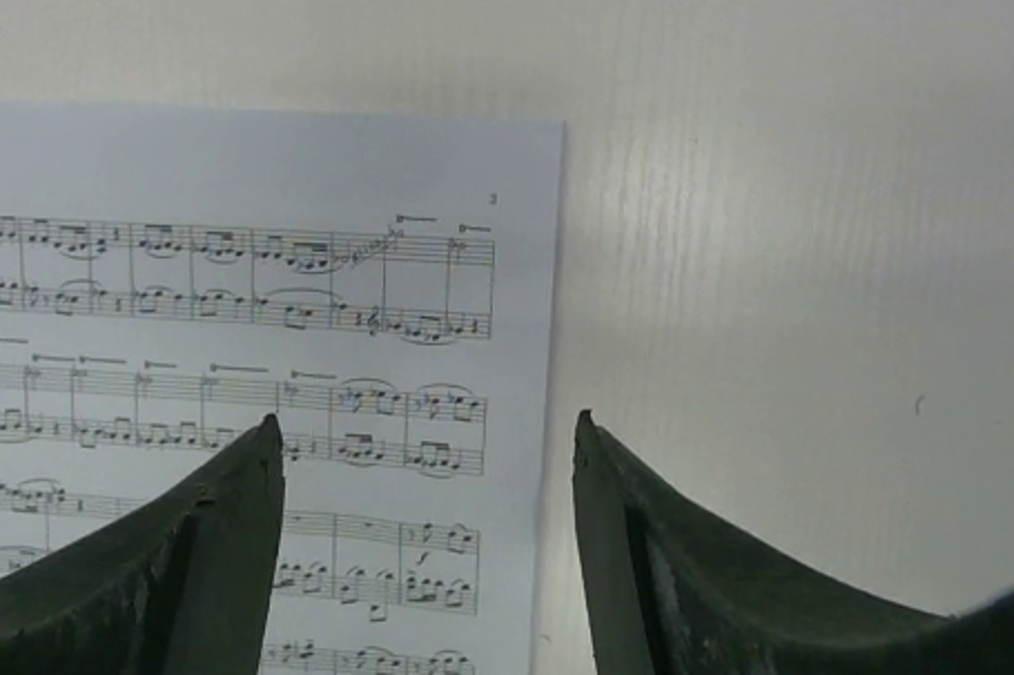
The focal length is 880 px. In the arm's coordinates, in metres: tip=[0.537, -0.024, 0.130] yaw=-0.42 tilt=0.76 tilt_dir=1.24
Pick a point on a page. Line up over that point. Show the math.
Page: at (117, 284)
Spot straight below the gripper: (476, 352)
Offset right in the picture ≈ -0.109 m
Offset up in the picture ≈ 0.021 m
Picture right, in the arm's axes = (cos(yaw), sin(yaw)) = (cos(-0.42), sin(-0.42)) = (0.913, -0.408)
Picture up, in the arm's axes = (-sin(yaw), cos(yaw)) = (0.408, 0.913)
Move = offset right × picture right + offset up × picture up = -0.109 × (0.913, -0.408) + 0.021 × (0.408, 0.913) = (-0.091, 0.064) m
Target = tip + move = (0.537, -0.024) + (-0.091, 0.064) = (0.446, 0.040) m
Distance to move = √((-0.091)² + 0.064²) = 0.111 m
Already lined up (within 0.02 m)? 0.111 ≥ 0.02, so no
